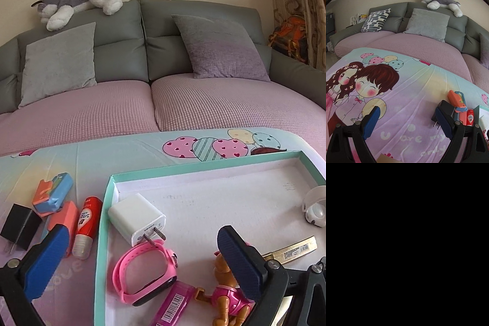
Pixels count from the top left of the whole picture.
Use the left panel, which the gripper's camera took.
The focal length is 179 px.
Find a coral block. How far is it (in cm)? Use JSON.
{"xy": [66, 218], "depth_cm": 18.8}
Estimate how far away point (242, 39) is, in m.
0.571
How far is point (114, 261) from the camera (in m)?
0.159
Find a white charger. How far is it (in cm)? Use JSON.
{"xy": [136, 218], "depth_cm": 16.3}
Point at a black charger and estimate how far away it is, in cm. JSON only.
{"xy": [21, 227], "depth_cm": 17.4}
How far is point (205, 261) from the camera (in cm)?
14.8
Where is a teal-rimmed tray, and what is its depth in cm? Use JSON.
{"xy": [196, 166], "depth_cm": 20.9}
